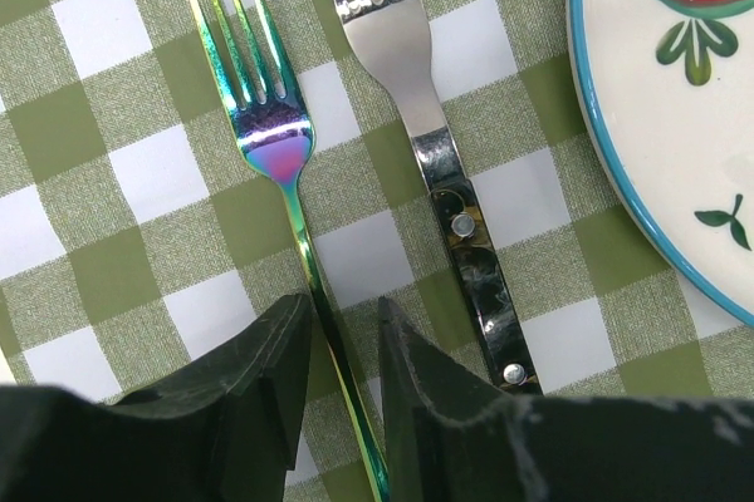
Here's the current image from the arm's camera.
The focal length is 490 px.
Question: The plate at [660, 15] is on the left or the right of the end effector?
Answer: Right, that's it.

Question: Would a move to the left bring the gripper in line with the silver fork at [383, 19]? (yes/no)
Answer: no

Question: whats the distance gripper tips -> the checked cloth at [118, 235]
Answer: That's about 7.3 cm.

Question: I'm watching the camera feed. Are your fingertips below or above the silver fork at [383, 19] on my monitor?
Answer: In the picture, the fingertips are below the silver fork at [383, 19].

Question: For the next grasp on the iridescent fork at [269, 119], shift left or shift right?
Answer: left

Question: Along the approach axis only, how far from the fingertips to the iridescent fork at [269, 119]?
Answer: Around 4.0 cm to go.

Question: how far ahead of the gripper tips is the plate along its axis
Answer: Something like 5.4 cm.

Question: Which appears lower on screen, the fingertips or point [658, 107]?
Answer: In the shot, the fingertips appear lower than point [658, 107].

